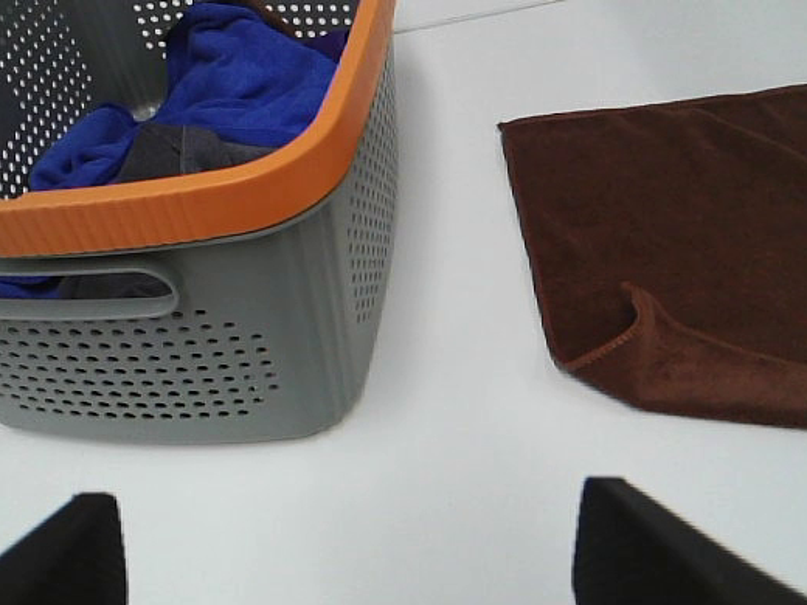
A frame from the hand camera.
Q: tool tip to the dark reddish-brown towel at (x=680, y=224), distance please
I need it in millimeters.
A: About 442 mm straight-line.
